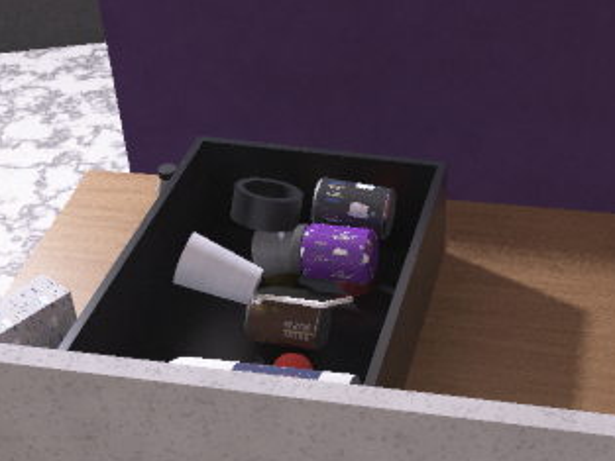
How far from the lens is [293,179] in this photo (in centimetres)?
175.3

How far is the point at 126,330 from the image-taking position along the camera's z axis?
5.081 feet

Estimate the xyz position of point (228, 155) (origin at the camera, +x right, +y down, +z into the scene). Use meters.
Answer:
(-0.124, -0.118, 1.761)

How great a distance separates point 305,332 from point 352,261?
0.131 metres

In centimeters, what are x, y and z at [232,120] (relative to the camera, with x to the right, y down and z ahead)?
(-14.2, -20.9, 212.1)

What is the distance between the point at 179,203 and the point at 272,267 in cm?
18.5

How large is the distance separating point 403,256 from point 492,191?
15.47 inches

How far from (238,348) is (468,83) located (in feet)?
2.224

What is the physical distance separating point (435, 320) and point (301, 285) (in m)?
0.220

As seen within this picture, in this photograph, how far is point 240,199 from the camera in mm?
1601

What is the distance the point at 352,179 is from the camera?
172.2 centimetres

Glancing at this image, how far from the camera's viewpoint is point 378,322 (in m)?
1.637

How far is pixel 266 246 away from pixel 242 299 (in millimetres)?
132

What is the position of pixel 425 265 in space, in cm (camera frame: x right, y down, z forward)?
(16.9, 5.1, 157.9)

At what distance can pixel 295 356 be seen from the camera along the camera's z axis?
1.500 metres

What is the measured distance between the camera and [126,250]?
153.6cm

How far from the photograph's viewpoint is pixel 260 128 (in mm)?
2118

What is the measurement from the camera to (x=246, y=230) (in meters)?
1.841
